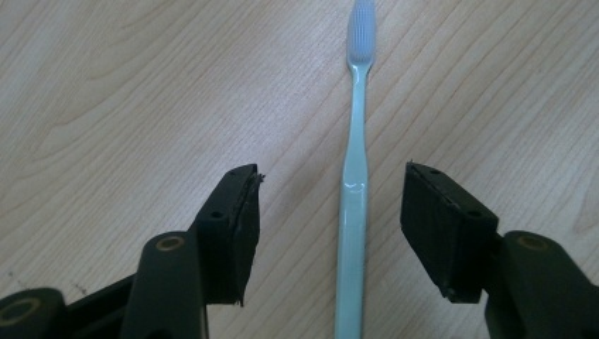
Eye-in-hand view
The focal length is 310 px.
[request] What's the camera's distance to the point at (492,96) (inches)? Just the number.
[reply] 5.6
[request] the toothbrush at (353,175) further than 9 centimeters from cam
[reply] yes
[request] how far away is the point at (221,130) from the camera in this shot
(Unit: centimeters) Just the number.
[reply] 15.2
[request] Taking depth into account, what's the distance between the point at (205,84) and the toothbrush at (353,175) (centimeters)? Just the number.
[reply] 8.5
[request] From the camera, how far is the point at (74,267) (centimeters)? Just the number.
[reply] 16.3
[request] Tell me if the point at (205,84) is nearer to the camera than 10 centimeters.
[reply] no
